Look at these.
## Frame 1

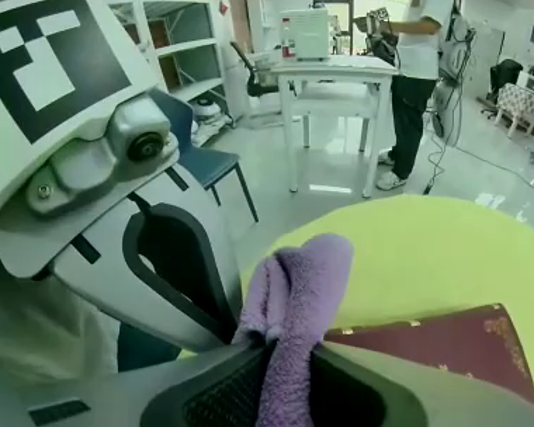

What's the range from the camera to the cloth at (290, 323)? ~9.1cm.
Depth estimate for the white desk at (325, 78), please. ~93.5cm.
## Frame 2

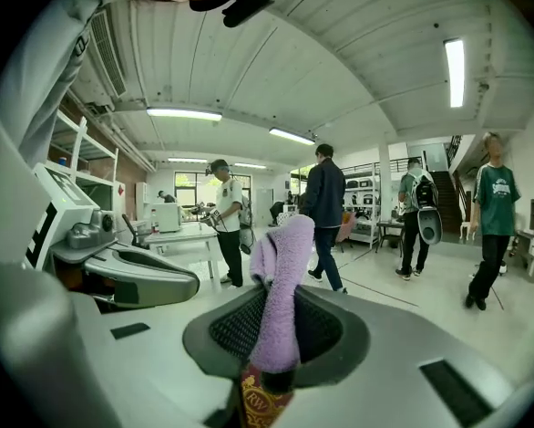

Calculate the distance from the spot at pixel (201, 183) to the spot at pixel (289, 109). ~478.4cm.
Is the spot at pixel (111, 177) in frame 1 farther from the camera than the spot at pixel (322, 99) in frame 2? No.
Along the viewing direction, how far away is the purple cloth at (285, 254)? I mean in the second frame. ~10.2cm.
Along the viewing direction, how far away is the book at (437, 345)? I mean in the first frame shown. ~9.4cm.
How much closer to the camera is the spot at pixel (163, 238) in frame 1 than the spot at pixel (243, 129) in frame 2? 303.5cm.
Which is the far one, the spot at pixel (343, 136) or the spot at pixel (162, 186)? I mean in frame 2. The spot at pixel (162, 186).
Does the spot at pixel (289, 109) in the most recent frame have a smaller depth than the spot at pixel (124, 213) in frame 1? No.
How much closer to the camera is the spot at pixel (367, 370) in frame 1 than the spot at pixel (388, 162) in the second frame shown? 270.1cm.
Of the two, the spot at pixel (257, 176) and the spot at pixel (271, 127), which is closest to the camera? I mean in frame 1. The spot at pixel (257, 176).
